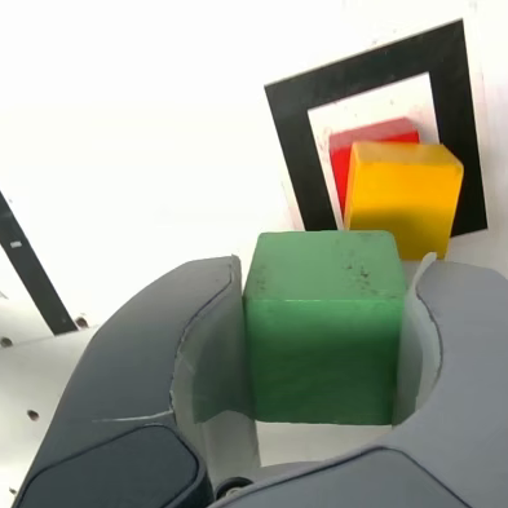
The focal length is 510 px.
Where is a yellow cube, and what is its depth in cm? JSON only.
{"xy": [405, 186], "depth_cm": 19.5}
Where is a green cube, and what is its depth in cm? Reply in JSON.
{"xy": [322, 375], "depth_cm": 11.8}
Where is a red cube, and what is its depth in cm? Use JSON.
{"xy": [400, 129], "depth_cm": 23.0}
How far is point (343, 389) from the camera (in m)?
0.119
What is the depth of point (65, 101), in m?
0.273
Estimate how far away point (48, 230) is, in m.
0.313
